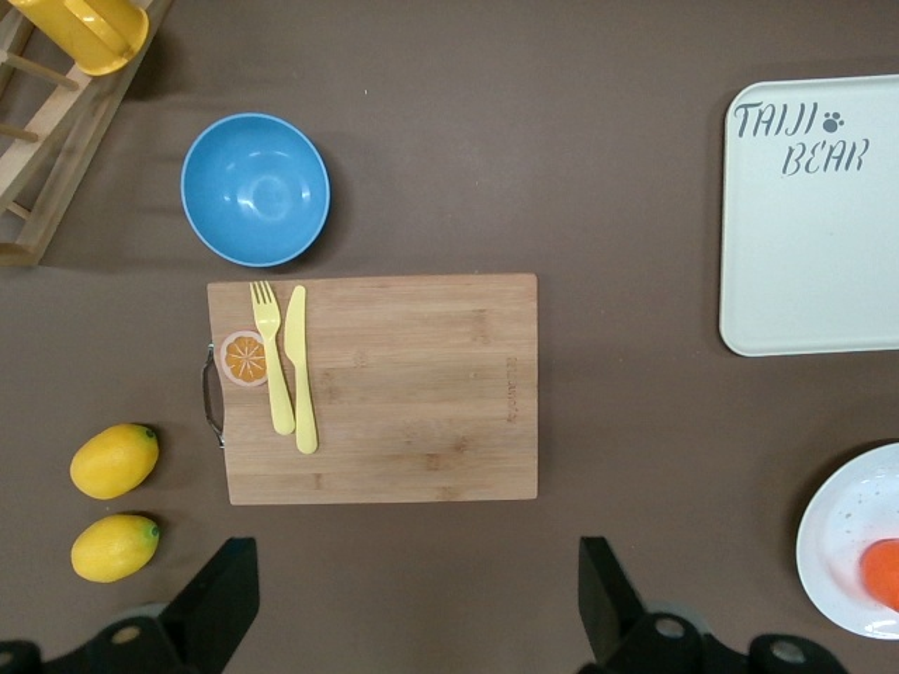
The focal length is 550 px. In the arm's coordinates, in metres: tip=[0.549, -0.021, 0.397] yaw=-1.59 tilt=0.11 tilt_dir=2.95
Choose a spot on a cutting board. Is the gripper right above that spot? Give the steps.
Cutting board: pixel (423, 361)
Where the gripper would land: (451, 328)
Offset right in the image ≈ -0.029 m
Offset up in the image ≈ -0.034 m
Image right, in the arm's axes = (cos(yaw), sin(yaw)) = (cos(-1.59), sin(-1.59)) = (-0.019, -1.000)
Image up, in the arm's axes = (-sin(yaw), cos(yaw)) = (1.000, -0.019)
Move = offset right × image right + offset up × image up = -0.029 × (-0.019, -1.000) + (-0.034) × (1.000, -0.019) = (-0.033, 0.030) m
New position = tip + move = (0.549, -0.021) + (-0.033, 0.030) = (0.516, 0.009) m
Distance to move = √((-0.033)² + 0.030²) = 0.045 m
Lined up (within 0.02 m)? 0.045 ≥ 0.02, so no
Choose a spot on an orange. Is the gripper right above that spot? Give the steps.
Orange: pixel (242, 354)
Where the gripper would land: (451, 328)
Offset right in the image ≈ -0.214 m
Offset up in the image ≈ -0.024 m
Image right, in the arm's axes = (cos(yaw), sin(yaw)) = (cos(-1.59), sin(-1.59)) = (-0.019, -1.000)
Image up, in the arm's axes = (-sin(yaw), cos(yaw)) = (1.000, -0.019)
Move = offset right × image right + offset up × image up = -0.214 × (-0.019, -1.000) + (-0.024) × (1.000, -0.019) = (-0.020, 0.214) m
New position = tip + move = (0.549, -0.021) + (-0.020, 0.214) = (0.529, 0.193) m
Distance to move = √((-0.020)² + 0.214²) = 0.215 m
Lined up (within 0.02 m)? 0.215 ≥ 0.02, so no
